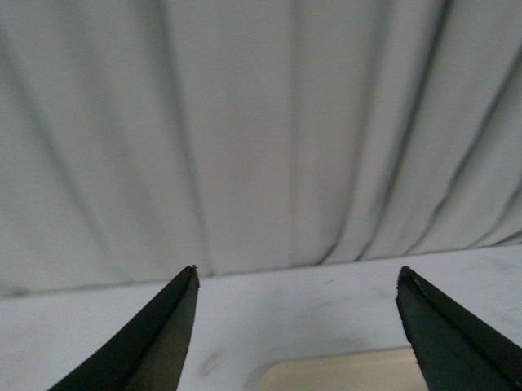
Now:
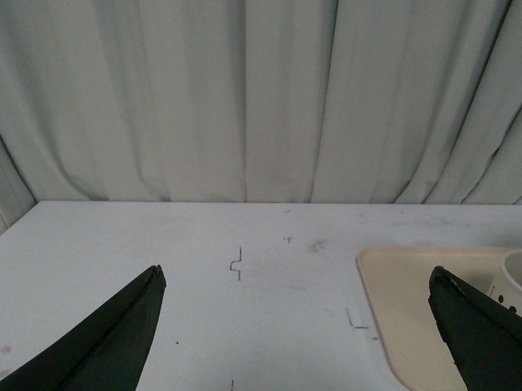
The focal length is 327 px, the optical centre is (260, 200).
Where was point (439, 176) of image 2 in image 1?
[372, 234]
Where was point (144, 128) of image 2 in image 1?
out of view
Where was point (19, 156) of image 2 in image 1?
out of view
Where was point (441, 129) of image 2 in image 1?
[366, 190]
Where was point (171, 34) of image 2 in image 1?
out of view
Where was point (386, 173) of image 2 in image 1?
[303, 240]
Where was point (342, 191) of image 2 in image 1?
[252, 263]
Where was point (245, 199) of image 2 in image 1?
[128, 283]
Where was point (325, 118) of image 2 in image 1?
[200, 195]
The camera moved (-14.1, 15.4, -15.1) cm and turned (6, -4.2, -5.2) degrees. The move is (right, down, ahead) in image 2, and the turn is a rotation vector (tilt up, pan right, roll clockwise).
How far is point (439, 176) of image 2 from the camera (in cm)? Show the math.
Same point in image 1: (372, 234)
Lens distortion: small
Corrected for the turn = (372, 234) rotated by (-6, 4.2, 5.2) degrees = (397, 282)
Disparity in y = 282 - 176 = 106 px
Pixels from centre = 282 - 200 = 82 px
Depth = (focal length · move down - pixels from centre · move ahead) / disparity = (327 · 15.4 - 82 · (-15.1)) / 106 = (5035.8 - (-1238.2)) / 106 = 6274 / 106 = 59.2 cm
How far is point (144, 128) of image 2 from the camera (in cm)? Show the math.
Same point in image 1: out of view, so can't triangulate
Estimated depth ≈ 52.7 cm
